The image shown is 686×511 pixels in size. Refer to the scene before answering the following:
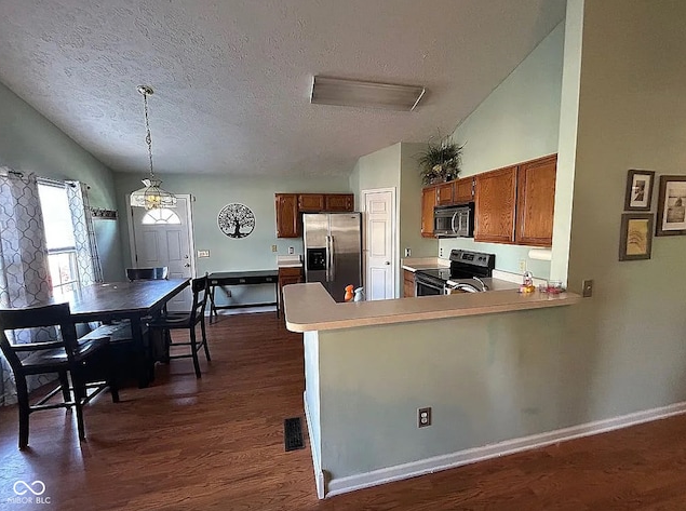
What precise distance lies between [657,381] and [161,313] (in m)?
4.57

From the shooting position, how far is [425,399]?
1.85 m

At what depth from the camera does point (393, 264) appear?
458cm

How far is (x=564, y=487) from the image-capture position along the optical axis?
5.80 feet

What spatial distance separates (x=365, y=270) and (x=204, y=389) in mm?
2880

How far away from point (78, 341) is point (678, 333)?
461 cm

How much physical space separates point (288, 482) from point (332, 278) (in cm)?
328

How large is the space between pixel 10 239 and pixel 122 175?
99.7 inches

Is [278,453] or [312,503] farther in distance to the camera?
[278,453]

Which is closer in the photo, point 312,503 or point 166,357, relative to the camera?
point 312,503

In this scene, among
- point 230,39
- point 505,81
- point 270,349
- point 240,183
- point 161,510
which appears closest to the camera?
point 161,510

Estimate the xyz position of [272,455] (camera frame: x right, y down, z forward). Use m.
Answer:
(-0.46, 1.31, 2.06)

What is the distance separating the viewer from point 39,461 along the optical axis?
2014mm

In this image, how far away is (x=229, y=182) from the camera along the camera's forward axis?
5262mm

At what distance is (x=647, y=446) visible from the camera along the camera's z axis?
206cm

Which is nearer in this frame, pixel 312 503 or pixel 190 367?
pixel 312 503

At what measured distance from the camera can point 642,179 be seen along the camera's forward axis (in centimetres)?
205

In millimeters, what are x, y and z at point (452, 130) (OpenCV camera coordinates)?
(1398, -1608, 4022)

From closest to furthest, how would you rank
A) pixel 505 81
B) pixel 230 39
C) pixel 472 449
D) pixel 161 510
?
pixel 161 510 → pixel 472 449 → pixel 230 39 → pixel 505 81

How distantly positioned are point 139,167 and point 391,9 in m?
4.30

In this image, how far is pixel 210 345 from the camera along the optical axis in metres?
4.01

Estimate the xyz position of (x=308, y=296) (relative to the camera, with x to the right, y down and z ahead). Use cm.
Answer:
(-23, 27, 204)

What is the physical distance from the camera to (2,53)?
2.40 meters
